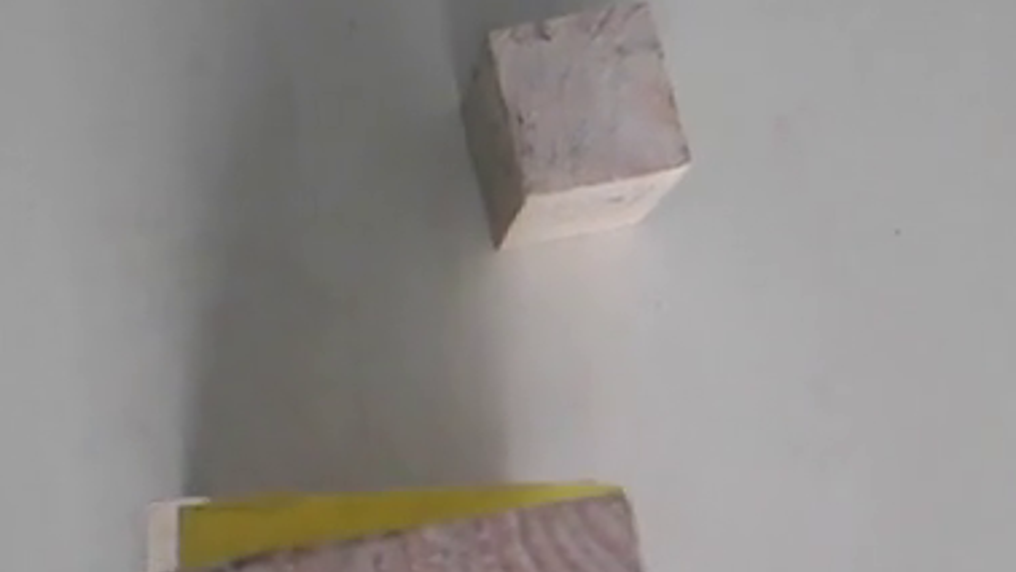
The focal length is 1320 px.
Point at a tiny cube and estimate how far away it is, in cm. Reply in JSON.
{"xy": [576, 138], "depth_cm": 29.3}
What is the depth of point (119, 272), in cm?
31.7
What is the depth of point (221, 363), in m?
0.317
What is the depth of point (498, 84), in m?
0.295
